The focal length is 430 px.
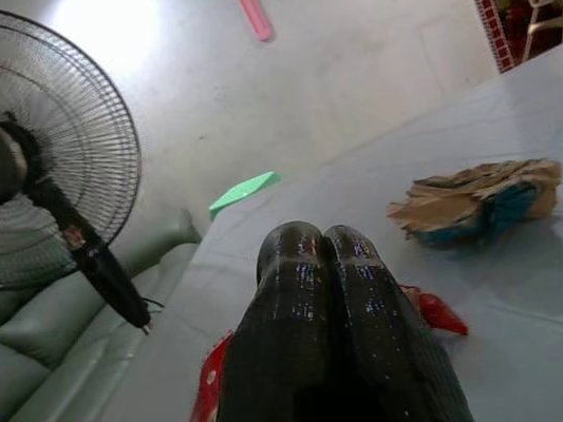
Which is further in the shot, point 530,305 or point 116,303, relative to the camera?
point 116,303

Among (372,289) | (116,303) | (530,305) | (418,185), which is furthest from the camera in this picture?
(116,303)

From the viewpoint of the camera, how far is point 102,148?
2.275 ft

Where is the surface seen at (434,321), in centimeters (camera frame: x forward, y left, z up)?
(25.5, -9.1, -6.6)

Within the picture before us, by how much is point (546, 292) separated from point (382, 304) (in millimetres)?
226

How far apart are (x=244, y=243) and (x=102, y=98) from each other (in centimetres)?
32.0

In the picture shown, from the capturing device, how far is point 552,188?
0.285m

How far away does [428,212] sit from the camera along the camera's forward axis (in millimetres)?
318

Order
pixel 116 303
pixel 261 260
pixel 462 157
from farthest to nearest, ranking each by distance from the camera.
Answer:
pixel 116 303
pixel 462 157
pixel 261 260

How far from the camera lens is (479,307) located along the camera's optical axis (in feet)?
0.853

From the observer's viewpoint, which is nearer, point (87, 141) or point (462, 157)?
point (462, 157)

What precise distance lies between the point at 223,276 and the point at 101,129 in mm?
336

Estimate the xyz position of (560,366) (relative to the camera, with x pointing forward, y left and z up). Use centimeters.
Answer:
(19.7, -13.0, -7.3)

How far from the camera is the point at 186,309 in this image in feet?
1.634

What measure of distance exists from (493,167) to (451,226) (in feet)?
0.260

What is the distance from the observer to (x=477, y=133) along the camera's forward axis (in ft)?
1.768

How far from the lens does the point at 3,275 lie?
686 mm

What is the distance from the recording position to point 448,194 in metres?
0.325

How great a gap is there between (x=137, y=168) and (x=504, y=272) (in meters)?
0.603

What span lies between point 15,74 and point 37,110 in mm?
57

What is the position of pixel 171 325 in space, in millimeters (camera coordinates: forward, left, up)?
(480, 123, -128)

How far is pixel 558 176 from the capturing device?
0.287 meters

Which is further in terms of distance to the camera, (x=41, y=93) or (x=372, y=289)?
(x=41, y=93)
